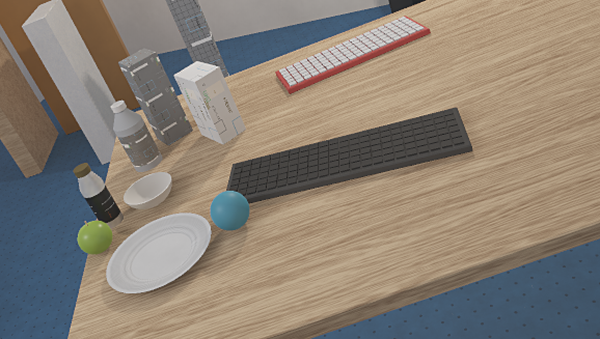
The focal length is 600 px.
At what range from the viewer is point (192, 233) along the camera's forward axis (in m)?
1.034

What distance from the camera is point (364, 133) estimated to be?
1.106 meters

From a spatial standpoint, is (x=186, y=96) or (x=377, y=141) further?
(x=186, y=96)

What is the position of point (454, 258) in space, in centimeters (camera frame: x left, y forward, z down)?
(-20.2, 81.3, 11.7)

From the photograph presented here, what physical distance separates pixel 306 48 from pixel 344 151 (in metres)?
0.583

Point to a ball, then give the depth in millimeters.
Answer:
(229,210), 976 millimeters

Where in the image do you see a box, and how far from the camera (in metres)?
(156, 95), 1.311 metres

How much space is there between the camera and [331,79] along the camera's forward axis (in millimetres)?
1376

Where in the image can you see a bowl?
(148, 191)

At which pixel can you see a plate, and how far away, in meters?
(158,253), 1.025 meters

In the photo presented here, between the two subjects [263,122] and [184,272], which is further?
[263,122]

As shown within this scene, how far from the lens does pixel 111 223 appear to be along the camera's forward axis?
1144mm

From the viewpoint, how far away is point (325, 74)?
4.528ft

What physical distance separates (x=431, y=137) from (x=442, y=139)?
0.92 inches

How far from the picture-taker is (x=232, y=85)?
5.040ft

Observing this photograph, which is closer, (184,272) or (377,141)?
(184,272)

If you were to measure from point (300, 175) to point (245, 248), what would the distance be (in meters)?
0.171

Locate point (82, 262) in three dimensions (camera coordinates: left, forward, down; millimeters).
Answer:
(963, 2634, 414)

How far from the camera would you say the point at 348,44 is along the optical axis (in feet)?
4.815

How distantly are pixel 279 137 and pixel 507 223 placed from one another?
52.7 cm

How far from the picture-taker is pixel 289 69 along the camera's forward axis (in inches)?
57.29
